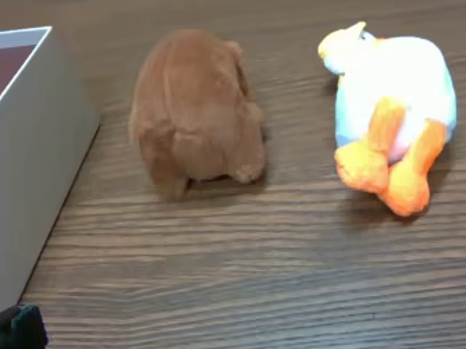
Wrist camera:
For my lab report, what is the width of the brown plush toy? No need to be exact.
77 millimetres
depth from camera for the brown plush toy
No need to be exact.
269 millimetres
